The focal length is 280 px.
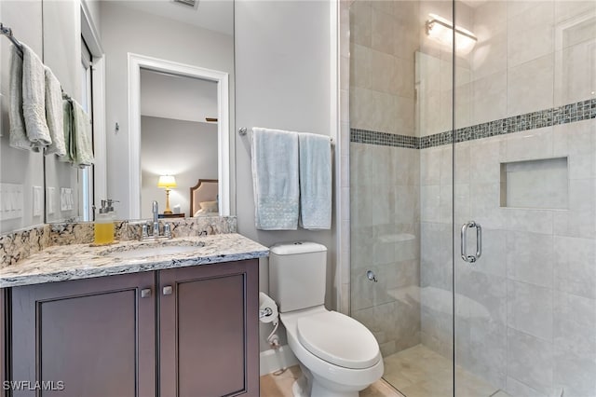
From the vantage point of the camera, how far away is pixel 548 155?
153cm

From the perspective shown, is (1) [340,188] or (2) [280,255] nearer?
(2) [280,255]

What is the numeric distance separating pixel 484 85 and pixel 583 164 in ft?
2.41

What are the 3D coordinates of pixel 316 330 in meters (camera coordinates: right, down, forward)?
(0.09, 0.69, 1.44)

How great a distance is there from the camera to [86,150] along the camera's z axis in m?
1.32

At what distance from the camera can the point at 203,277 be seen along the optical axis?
3.52 ft

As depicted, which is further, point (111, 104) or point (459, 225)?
point (459, 225)

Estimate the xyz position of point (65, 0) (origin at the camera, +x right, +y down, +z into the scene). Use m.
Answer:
(-1.09, -0.92, 1.29)

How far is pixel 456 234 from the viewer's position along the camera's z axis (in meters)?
1.88

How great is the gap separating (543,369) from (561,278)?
51cm

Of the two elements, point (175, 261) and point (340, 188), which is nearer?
point (175, 261)

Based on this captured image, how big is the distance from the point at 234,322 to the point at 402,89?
1.88m

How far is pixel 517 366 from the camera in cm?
160

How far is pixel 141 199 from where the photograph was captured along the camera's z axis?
4.78ft

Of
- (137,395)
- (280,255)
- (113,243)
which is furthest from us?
(280,255)

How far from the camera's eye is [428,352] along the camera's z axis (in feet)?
6.32

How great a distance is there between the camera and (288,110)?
1.79 meters

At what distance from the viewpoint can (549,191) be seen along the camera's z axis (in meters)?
1.54

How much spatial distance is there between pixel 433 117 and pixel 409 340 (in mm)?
1619

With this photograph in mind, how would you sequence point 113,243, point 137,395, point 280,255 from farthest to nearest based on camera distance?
point 280,255, point 113,243, point 137,395

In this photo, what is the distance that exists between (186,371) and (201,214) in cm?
78

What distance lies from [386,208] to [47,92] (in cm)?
190

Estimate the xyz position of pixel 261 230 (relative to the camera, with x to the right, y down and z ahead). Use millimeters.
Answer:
(-229, 200, 1725)
